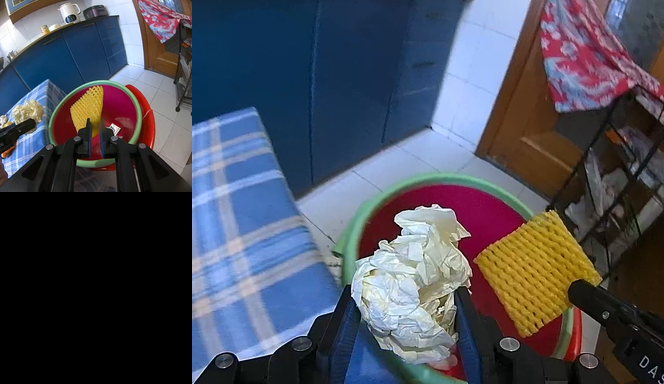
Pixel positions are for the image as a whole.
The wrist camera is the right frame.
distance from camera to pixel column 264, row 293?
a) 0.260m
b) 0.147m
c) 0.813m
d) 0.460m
b

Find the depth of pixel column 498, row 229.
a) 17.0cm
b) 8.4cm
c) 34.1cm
c

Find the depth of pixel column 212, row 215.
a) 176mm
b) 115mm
a

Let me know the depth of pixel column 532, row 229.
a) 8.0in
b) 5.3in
a

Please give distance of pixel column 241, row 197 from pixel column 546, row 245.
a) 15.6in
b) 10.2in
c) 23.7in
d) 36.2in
b

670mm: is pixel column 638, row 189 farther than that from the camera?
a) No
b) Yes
b

